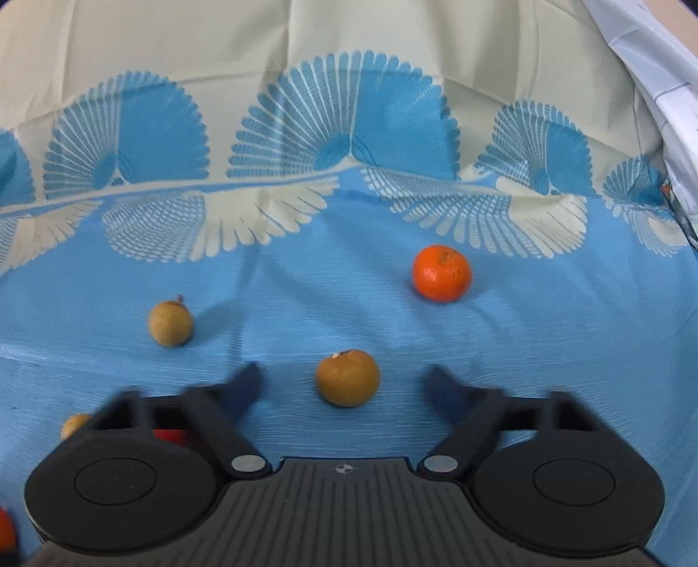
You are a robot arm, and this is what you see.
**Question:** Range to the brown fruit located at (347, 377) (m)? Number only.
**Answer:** 0.131

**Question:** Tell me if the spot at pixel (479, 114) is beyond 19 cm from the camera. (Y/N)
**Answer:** Y

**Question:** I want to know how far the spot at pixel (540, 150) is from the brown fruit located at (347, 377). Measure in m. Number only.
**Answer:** 0.416

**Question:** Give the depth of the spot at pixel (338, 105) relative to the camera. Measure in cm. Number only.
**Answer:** 31.3

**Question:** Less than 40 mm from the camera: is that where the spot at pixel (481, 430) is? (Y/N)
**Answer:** N

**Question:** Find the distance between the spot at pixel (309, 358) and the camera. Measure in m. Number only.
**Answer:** 0.158

